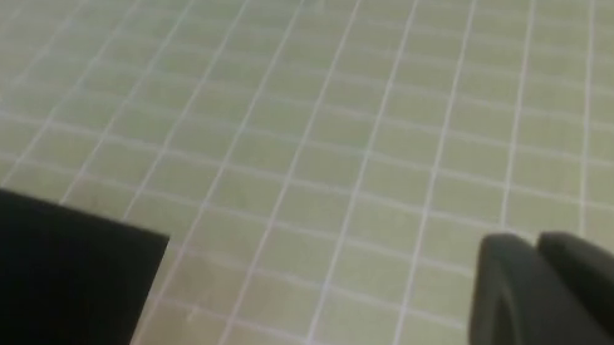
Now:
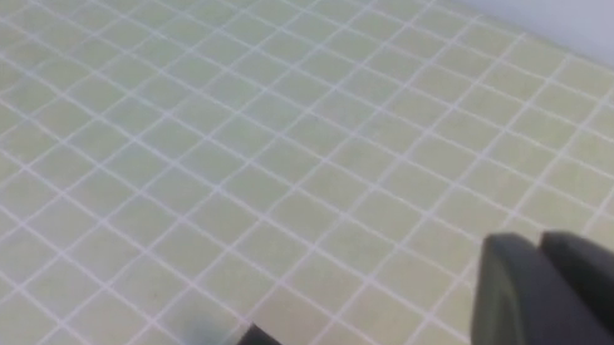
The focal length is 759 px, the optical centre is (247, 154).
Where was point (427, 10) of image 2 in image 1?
out of view
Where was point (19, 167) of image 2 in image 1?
out of view
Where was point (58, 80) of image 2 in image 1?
out of view
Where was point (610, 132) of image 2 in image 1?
out of view
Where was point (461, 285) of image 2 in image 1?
[120, 101]
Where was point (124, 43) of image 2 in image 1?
out of view
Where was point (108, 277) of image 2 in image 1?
out of view
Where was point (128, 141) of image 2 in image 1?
out of view
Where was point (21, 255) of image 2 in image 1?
out of view
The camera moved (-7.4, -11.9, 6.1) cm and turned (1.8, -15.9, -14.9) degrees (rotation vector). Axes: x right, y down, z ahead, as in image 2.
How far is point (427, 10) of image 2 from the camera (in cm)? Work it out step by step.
Same point in image 1: out of view, so can't triangulate
Depth by eye ~ 79.6 cm
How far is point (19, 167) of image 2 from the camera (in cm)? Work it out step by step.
Same point in image 1: out of view, so can't triangulate
Depth by eye ~ 63.9 cm
